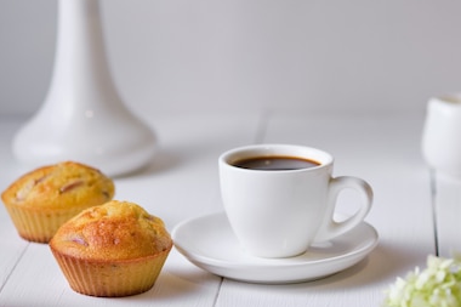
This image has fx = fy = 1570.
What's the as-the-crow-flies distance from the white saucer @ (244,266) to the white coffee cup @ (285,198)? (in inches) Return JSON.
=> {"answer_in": 1.8}
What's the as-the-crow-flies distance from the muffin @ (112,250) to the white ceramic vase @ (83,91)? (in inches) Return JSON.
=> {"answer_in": 12.7}
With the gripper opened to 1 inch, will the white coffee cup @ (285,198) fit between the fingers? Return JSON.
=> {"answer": false}
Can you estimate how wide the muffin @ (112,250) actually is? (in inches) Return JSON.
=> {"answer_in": 2.7}
